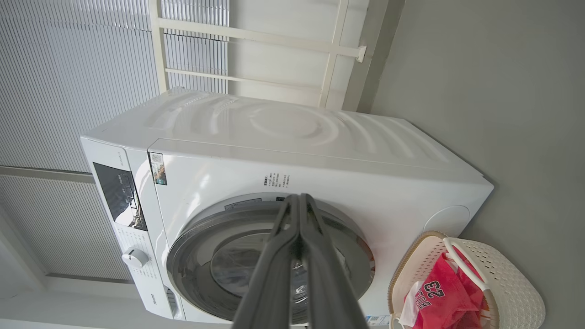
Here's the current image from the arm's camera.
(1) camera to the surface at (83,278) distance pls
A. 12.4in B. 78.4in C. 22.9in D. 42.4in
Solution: B.
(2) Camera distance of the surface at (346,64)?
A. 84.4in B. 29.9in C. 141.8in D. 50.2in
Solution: D.
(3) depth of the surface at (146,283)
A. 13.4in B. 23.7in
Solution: B.
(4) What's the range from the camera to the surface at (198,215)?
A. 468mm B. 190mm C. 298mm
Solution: A.
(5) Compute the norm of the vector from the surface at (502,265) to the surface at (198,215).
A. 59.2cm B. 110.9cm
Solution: A.
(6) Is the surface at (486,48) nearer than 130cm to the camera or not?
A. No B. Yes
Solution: B.
